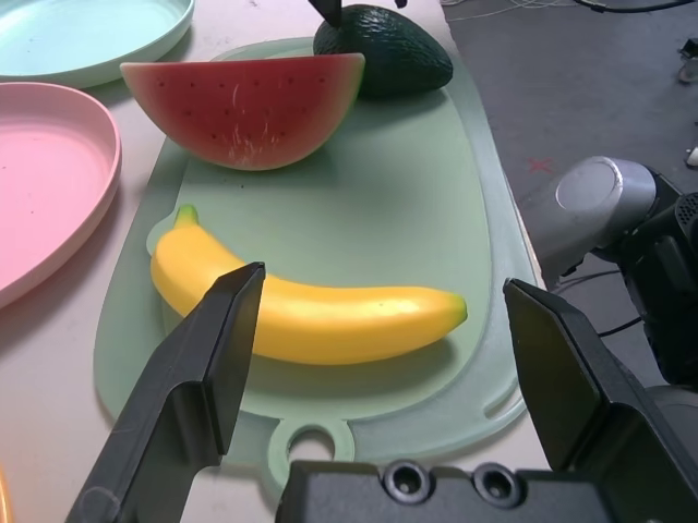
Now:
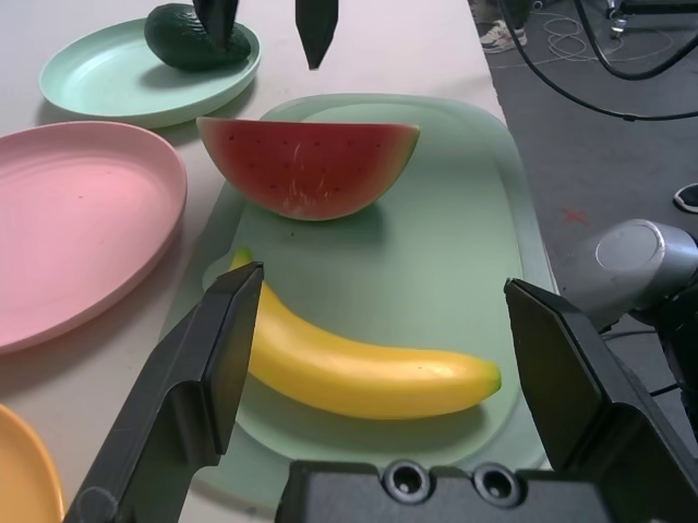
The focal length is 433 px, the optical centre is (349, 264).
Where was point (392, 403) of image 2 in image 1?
[353, 345]
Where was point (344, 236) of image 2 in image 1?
[296, 185]
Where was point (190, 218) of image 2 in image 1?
[129, 179]
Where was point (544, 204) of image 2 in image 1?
[507, 157]
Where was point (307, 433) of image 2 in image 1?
[268, 386]
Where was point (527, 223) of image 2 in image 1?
[485, 158]
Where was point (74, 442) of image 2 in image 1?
[16, 422]
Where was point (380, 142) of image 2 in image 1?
[324, 77]
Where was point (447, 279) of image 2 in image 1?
[406, 219]
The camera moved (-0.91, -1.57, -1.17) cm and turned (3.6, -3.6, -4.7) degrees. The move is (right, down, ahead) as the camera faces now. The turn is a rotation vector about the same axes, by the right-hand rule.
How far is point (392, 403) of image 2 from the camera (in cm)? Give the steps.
In image 1: (353, 345)
Lens distortion: small
Corrected for the turn = (353, 345) rotated by (-3.6, 3.6, 4.7) degrees = (373, 375)
Disparity in y = 375 - 403 = -28 px
Pixels from centre = 375 - 264 = 111 px
Depth = (focal length × move down - pixels from centre × move ahead) / disparity = (433 × (-1.57) - 111 × (-1.17)) / (-28) = (-679.81 - (-129.87)) / (-28) = -549.94 / (-28) = 19.6 cm
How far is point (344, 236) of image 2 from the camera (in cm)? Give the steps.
In image 1: (296, 185)
Lens distortion: small
Corrected for the turn = (296, 185) rotated by (-3.6, 3.6, 4.7) degrees = (329, 210)
Disparity in y = 210 - 236 = -26 px
Pixels from centre = 210 - 264 = -54 px
Depth = (focal length × move down - pixels from centre × move ahead) / disparity = (433 × (-1.57) - (-54) × (-1.17)) / (-26) = (-679.81 - 63.18) / (-26) = -742.99 / (-26) = 28.6 cm
